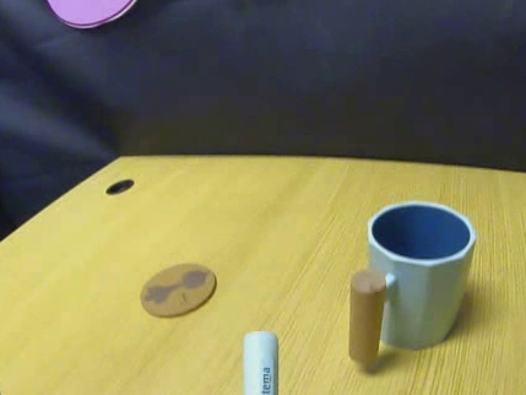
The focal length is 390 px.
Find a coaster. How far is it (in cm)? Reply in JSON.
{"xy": [178, 287], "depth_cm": 40.9}
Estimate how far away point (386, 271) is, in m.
0.256
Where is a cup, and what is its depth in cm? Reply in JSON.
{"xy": [407, 290], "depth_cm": 25.3}
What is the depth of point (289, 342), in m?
0.323
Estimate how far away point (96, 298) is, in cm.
42.4
